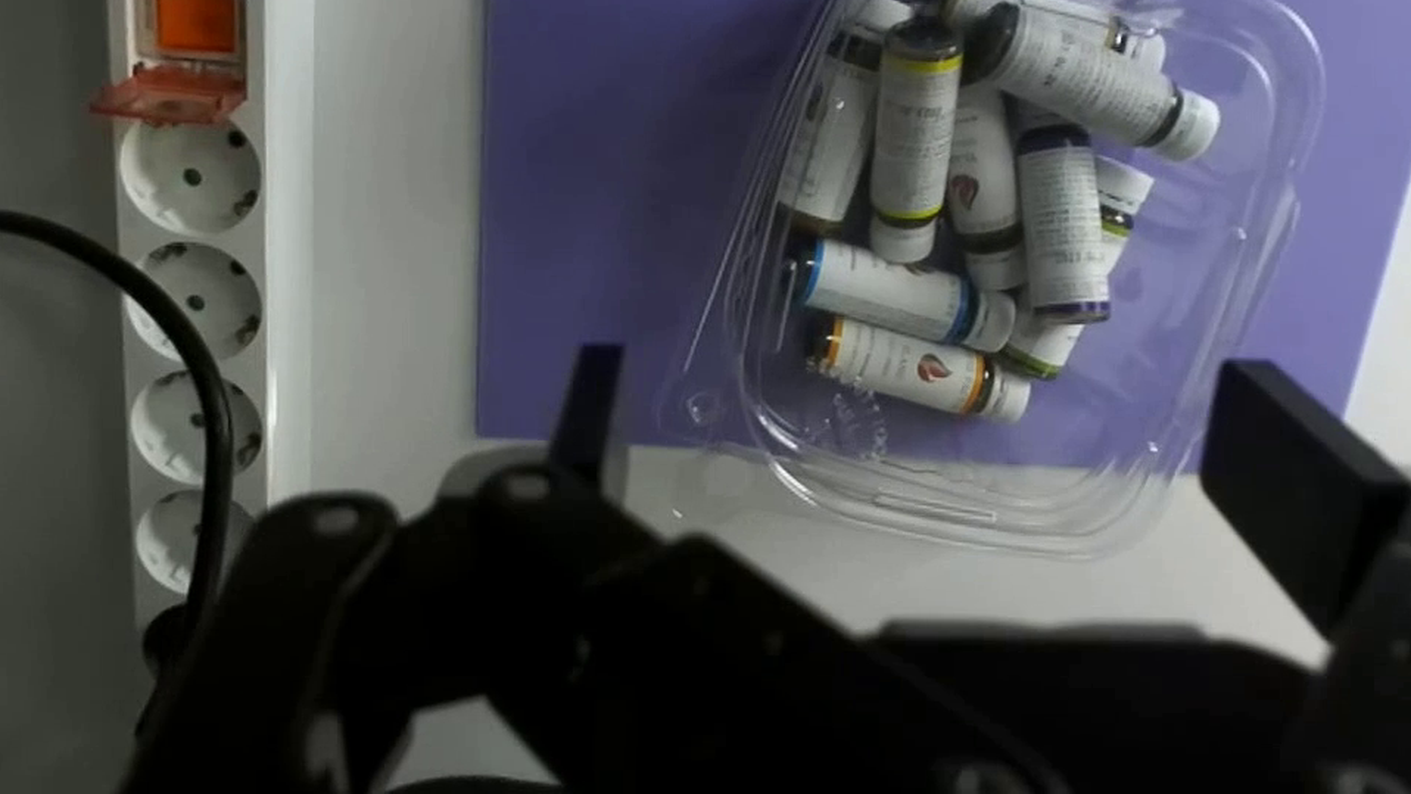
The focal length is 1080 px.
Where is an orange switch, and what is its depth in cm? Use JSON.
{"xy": [193, 0], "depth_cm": 31.0}
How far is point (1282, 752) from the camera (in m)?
0.07
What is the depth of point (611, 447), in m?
0.14
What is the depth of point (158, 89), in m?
0.31
